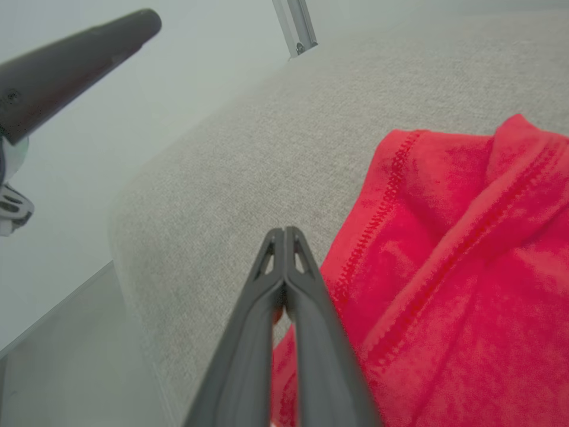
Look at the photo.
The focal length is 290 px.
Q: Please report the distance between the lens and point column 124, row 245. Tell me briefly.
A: In camera coordinates, point column 124, row 245 has a depth of 27.7 centimeters.
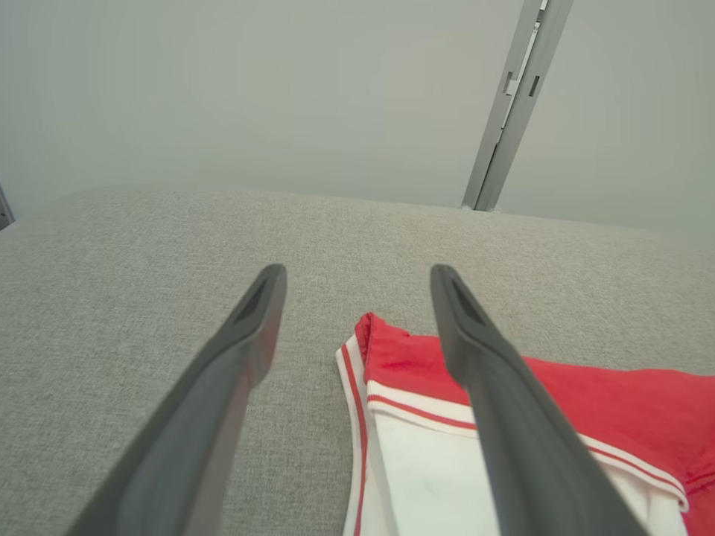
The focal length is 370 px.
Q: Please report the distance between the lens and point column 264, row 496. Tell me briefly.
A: In camera coordinates, point column 264, row 496 has a depth of 16.9 centimeters.
